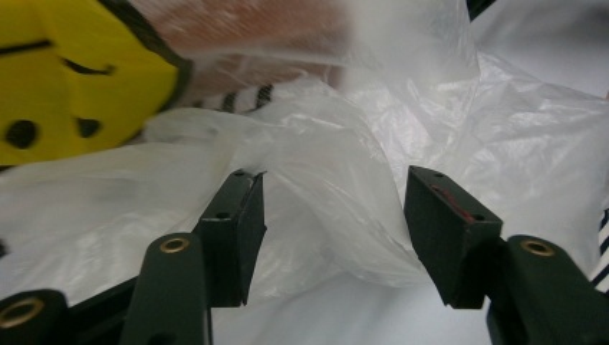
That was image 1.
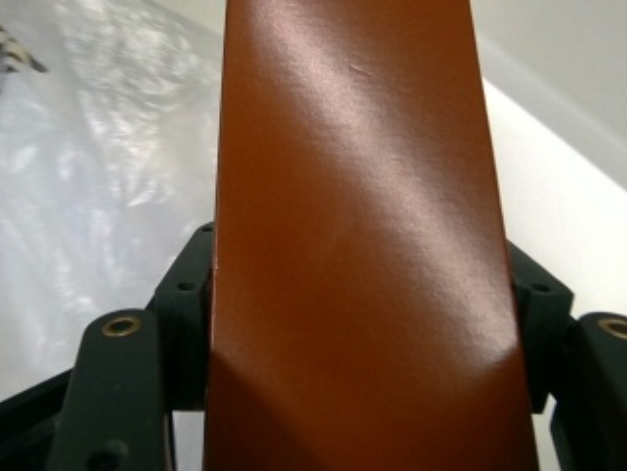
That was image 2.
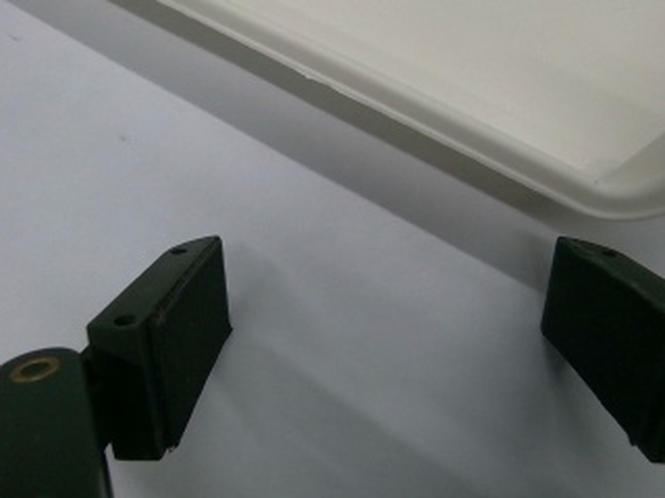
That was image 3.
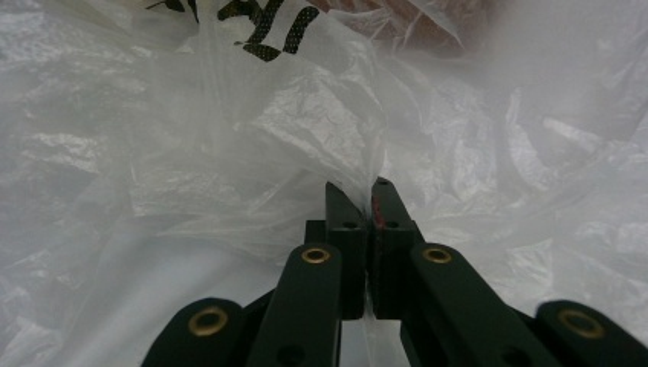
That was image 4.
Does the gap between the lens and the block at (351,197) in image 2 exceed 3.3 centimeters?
Yes

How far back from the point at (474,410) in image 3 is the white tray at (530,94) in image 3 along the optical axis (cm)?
3 centimeters

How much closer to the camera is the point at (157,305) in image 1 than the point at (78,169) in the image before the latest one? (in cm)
7 centimeters

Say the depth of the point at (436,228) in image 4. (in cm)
17 centimeters

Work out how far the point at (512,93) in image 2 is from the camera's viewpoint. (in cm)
24 centimeters

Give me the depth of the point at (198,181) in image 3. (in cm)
12 centimeters

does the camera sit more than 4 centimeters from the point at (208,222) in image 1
Yes

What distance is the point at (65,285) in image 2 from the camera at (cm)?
20 centimeters

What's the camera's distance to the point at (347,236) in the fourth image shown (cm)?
8 centimeters

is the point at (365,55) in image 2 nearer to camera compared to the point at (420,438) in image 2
No

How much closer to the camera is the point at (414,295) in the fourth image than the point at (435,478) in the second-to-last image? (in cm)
2 centimeters

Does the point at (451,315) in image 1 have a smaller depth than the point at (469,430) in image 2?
No

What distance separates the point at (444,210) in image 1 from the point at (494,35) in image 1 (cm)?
21 centimeters

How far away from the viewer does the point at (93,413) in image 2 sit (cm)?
5 centimeters

